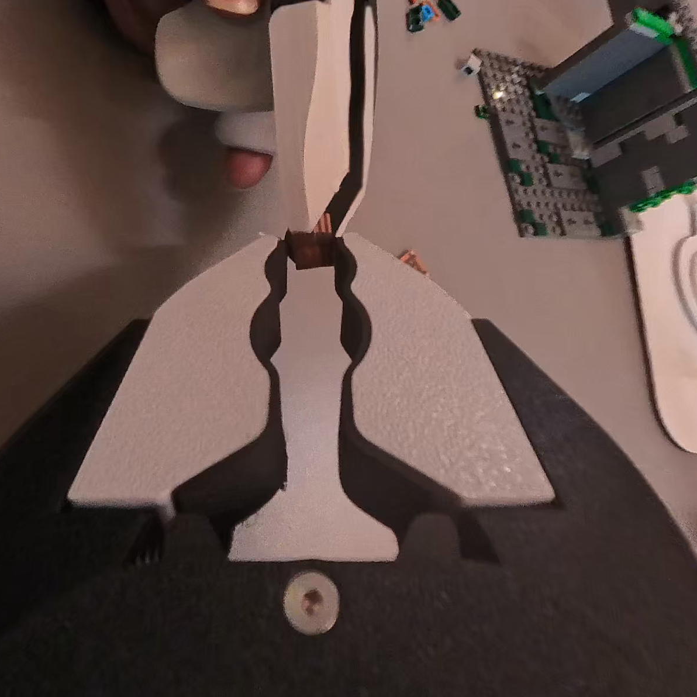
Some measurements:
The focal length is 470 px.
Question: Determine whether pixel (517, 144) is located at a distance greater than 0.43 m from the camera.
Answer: nope

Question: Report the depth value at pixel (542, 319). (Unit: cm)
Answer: The distance from the camera to pixel (542, 319) is 27.6 cm.

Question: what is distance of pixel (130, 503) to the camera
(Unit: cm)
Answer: In camera coordinates, pixel (130, 503) has a depth of 6.5 cm.

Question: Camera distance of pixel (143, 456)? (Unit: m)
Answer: From the viewpoint of this photo, pixel (143, 456) is 0.070 m away.

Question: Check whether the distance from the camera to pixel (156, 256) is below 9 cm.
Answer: nope

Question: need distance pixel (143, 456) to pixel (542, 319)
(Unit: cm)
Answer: The segment joining pixel (143, 456) and pixel (542, 319) has a length of 25.0 cm.

